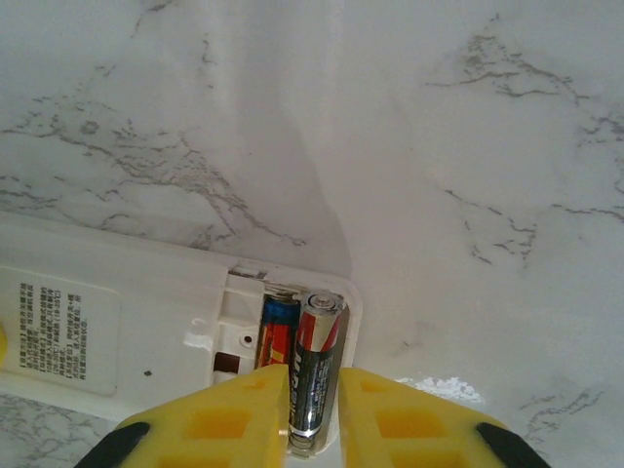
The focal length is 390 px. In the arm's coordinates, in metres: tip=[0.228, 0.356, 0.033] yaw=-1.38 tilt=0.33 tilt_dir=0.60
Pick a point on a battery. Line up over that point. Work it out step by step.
Battery: at (322, 306)
Going straight down, the gripper lands at: (318, 371)
Gap right in the image ~ 0.000 m
Gap up in the image ~ 0.017 m
Image right, in the arm's axes = (cos(yaw), sin(yaw)) = (cos(-1.38), sin(-1.38)) = (0.190, -0.982)
Image up, in the arm's axes = (-sin(yaw), cos(yaw)) = (0.982, 0.190)
Move = gap right * image right + gap up * image up = 0.000 * (0.190, -0.982) + 0.017 * (0.982, 0.190) = (0.017, 0.003) m
Goal = tip + move = (0.228, 0.356) + (0.017, 0.003) = (0.245, 0.359) m
Length of the move = sqrt(0.017**2 + 0.003**2) = 0.017 m
Lined up before moving (within 0.02 m)? 0.017 < 0.02, so yes
